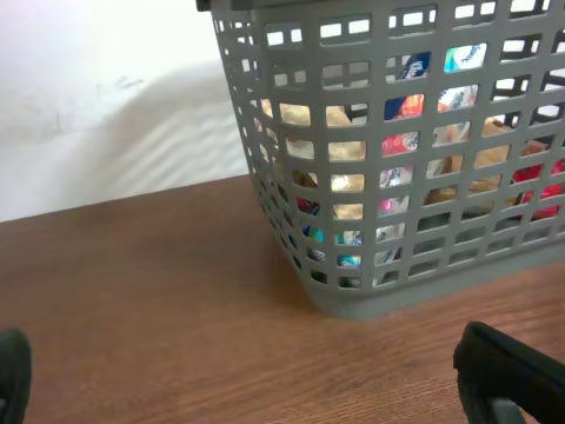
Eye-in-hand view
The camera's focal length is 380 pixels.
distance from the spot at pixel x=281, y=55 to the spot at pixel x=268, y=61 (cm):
0.9
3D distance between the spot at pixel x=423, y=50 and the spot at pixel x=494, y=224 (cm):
17.0
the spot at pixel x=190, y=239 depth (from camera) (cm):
47.0
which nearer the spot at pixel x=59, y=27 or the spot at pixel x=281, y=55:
spot at pixel x=281, y=55
